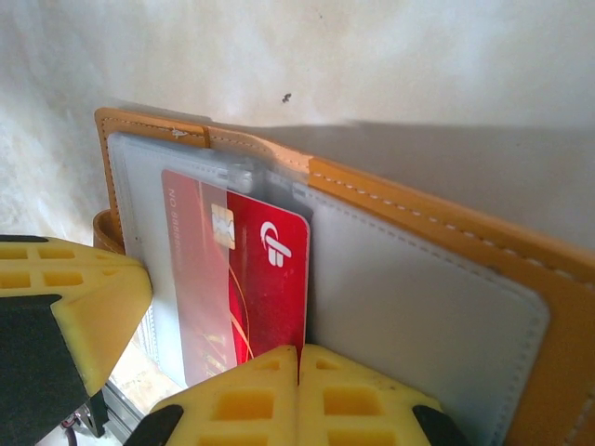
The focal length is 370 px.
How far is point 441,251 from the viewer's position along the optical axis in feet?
0.20

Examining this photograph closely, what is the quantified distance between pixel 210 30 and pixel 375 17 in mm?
46

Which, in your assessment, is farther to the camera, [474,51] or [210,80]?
[210,80]

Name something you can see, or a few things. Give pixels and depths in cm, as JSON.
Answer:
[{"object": "red credit card", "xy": [269, 279], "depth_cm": 8.9}]

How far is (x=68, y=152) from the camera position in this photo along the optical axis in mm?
168

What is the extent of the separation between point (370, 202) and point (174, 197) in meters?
0.06

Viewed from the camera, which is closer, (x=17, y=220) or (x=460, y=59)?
(x=460, y=59)

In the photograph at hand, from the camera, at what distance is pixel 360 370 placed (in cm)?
7.7

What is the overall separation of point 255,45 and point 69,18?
91 millimetres

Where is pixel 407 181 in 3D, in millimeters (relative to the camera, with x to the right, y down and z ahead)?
(23, -9, 75)

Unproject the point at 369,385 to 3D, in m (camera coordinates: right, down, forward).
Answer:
(0.014, 0.031, 0.071)

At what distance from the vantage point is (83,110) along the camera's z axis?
14.6cm

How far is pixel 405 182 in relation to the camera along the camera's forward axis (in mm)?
75

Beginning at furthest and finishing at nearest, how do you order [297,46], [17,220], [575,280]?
[17,220] > [297,46] > [575,280]

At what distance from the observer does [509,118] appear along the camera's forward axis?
61 millimetres

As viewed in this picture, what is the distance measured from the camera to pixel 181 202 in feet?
0.34

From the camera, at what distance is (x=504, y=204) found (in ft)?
0.21

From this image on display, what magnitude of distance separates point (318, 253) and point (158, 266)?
69 millimetres
